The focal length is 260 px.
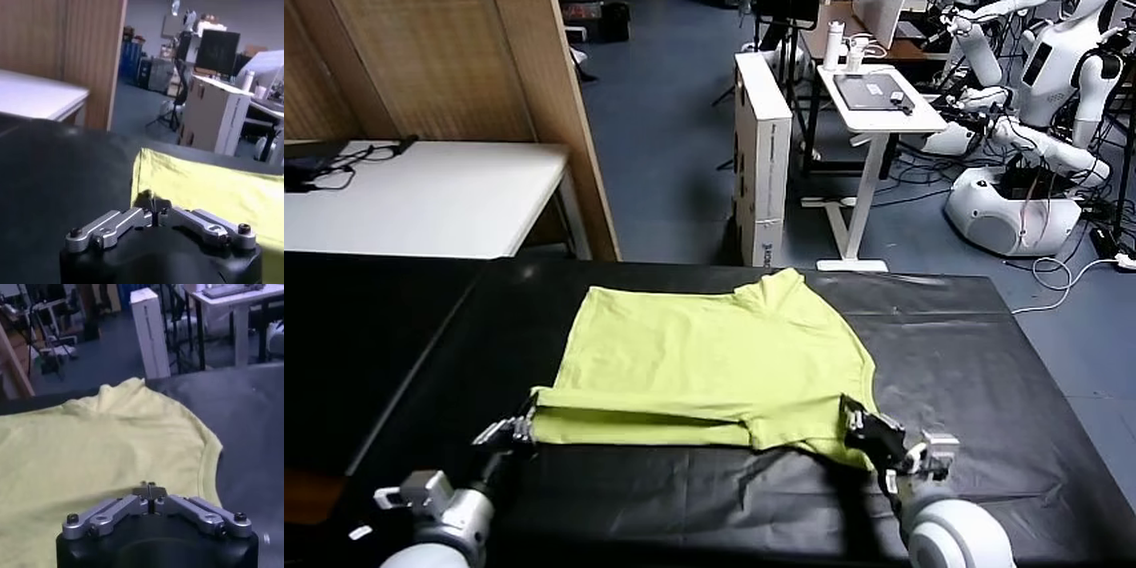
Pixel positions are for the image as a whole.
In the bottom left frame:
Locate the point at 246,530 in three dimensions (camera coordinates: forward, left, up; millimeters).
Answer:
(145, -60, -60)

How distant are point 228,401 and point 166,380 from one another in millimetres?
155

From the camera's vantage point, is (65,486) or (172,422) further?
(172,422)

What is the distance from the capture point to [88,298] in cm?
648.7

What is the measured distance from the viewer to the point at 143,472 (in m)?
0.305

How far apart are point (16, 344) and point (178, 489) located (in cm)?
393.7

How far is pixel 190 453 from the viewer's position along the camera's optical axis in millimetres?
320

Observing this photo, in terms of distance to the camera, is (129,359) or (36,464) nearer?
(36,464)

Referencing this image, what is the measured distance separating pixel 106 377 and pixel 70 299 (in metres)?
4.106

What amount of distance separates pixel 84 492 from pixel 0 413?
1.219ft

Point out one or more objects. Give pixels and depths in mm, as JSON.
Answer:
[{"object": "T-shirt", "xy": [57, 469], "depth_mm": 343}]

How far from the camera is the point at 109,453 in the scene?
0.350m

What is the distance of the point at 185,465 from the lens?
0.305m

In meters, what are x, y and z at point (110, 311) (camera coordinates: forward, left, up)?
(7.077, 0.875, 3.186)

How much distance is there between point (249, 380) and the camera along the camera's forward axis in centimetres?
45.7

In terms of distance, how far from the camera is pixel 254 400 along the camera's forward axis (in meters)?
0.401

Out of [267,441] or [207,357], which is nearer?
[267,441]

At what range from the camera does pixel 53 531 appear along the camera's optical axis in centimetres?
25.5
